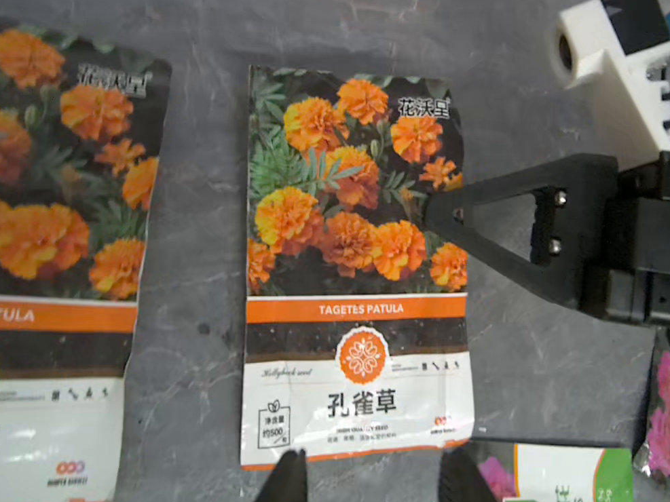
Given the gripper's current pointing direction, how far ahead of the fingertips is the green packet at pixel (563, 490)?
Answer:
Roughly 0.114 m.
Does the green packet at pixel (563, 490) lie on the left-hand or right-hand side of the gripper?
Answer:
Going by the photo, right.
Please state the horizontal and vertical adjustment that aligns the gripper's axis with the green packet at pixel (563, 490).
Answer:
The gripper should go 0.120 m to the right and 0.187 m down.
